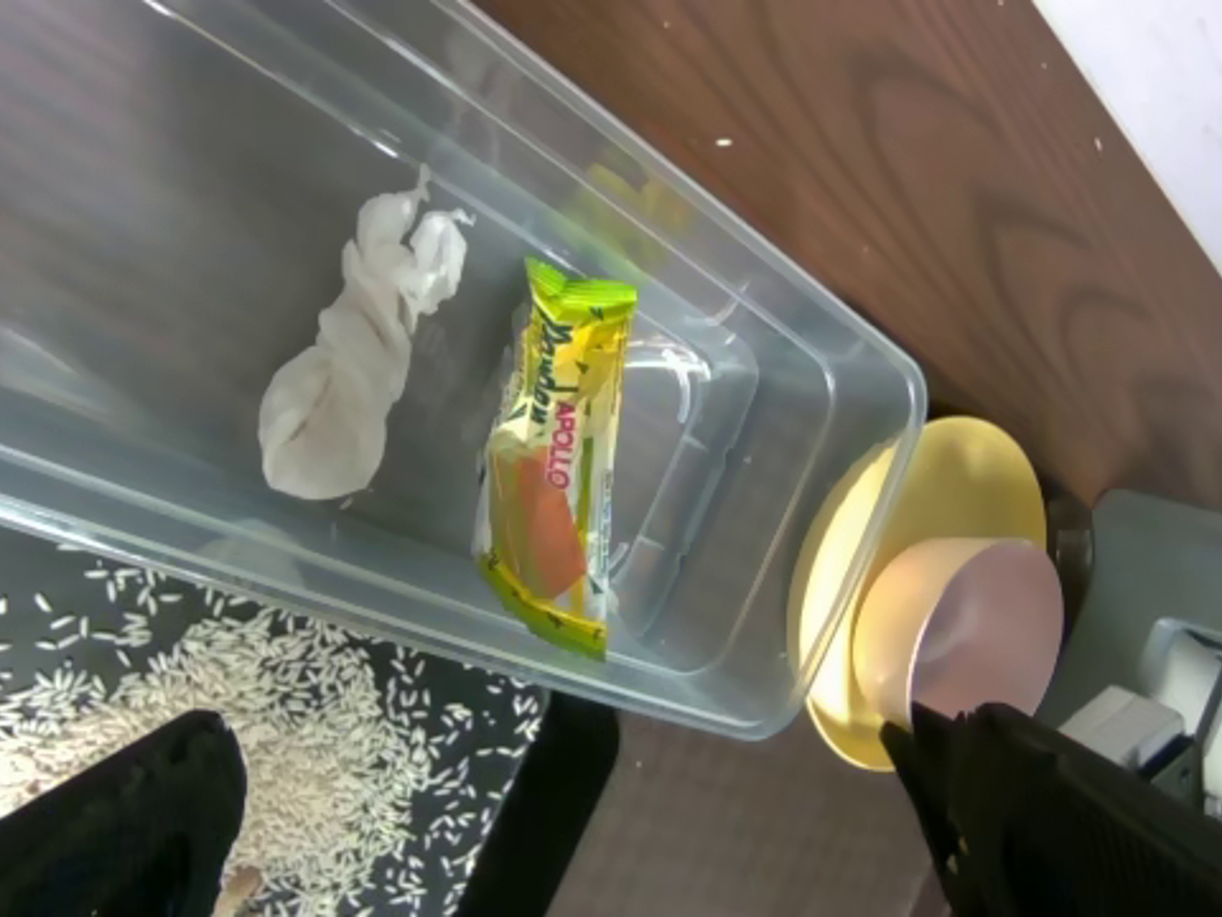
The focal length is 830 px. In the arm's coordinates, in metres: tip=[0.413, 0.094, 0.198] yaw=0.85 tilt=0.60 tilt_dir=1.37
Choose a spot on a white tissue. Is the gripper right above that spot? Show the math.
White tissue: pixel (352, 357)
Going straight down, the gripper lands at: (282, 484)
Offset right in the image: about 0.022 m
Offset up in the image: about 0.037 m
Image right, in the arm's axes = (cos(yaw), sin(yaw)) = (cos(0.85), sin(0.85)) = (0.660, 0.751)
Image up, in the arm's axes = (-sin(yaw), cos(yaw)) = (-0.751, 0.660)
Move = offset right * image right + offset up * image up = 0.022 * (0.660, 0.751) + 0.037 * (-0.751, 0.660) = (-0.013, 0.041) m
Goal = tip + move = (0.413, 0.094) + (-0.013, 0.041) = (0.400, 0.135) m
Length of the move = sqrt((-0.013)^2 + 0.041^2) = 0.043 m
Lined up (within 0.02 m)? 0.043 >= 0.02, so no
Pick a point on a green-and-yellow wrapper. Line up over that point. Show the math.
Green-and-yellow wrapper: pixel (561, 459)
Going straight down, the gripper lands at: (282, 484)
Offset right in the image: about 0.080 m
Offset up in the image: about 0.005 m
Image right, in the arm's axes = (cos(yaw), sin(yaw)) = (cos(0.85), sin(0.85)) = (0.660, 0.751)
Image up, in the arm's axes = (-sin(yaw), cos(yaw)) = (-0.751, 0.660)
Move = offset right * image right + offset up * image up = 0.080 * (0.660, 0.751) + 0.005 * (-0.751, 0.660) = (0.049, 0.063) m
Goal = tip + move = (0.413, 0.094) + (0.049, 0.063) = (0.462, 0.157) m
Length of the move = sqrt(0.049^2 + 0.063^2) = 0.080 m
Already lined up (within 0.02 m)? 0.080 >= 0.02, so no
